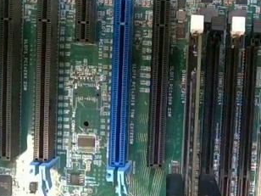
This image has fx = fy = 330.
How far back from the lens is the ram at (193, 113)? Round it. 7in
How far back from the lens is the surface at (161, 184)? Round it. 7in
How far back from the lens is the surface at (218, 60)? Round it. 7in
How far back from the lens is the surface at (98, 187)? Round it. 8in
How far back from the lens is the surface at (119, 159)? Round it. 7in
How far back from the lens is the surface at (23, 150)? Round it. 8in
